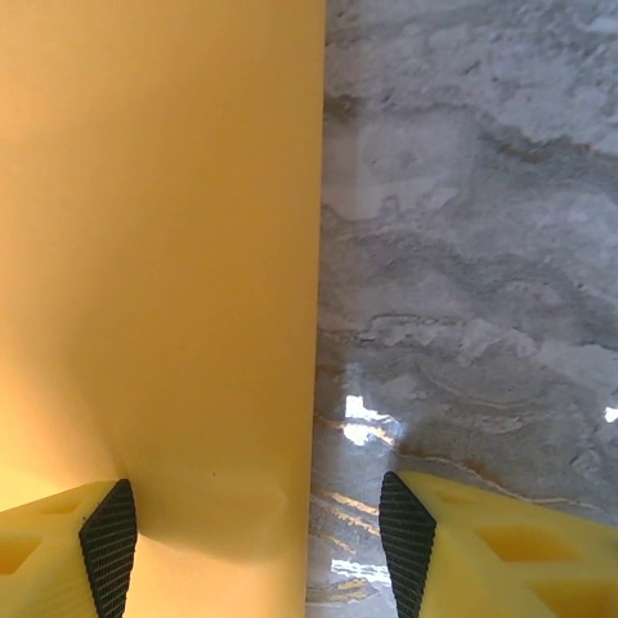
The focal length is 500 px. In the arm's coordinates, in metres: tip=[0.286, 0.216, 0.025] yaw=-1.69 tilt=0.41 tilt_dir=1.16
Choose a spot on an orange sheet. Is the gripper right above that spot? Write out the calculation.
Orange sheet: pixel (79, 180)
Where the gripper would land: (277, 466)
Offset right in the picture ≈ -0.037 m
Offset up in the picture ≈ 0.056 m
Picture right, in the arm's axes = (cos(yaw), sin(yaw)) = (cos(-1.69), sin(-1.69)) = (-0.119, -0.993)
Picture up, in the arm's axes = (-sin(yaw), cos(yaw)) = (0.993, -0.119)
Move = offset right × picture right + offset up × picture up = -0.037 × (-0.119, -0.993) + 0.056 × (0.993, -0.119) = (0.060, 0.030) m
Target = tip + move = (0.286, 0.216) + (0.060, 0.030) = (0.346, 0.246) m
Distance to move = √(0.060² + 0.030²) = 0.067 m
Lined up (within 0.02 m)? 0.067 ≥ 0.02, so no
